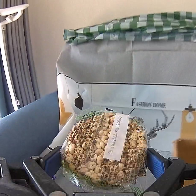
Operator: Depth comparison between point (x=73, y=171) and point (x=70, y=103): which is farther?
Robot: point (x=70, y=103)
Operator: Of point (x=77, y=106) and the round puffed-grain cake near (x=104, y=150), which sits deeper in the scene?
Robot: point (x=77, y=106)
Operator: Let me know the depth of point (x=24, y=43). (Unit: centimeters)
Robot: 89.8 cm
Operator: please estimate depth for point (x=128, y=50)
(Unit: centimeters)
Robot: 57.6 cm
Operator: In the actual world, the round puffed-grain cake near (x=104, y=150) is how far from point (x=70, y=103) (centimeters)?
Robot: 43.5 cm
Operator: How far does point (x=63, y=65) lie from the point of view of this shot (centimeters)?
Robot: 62.5 cm
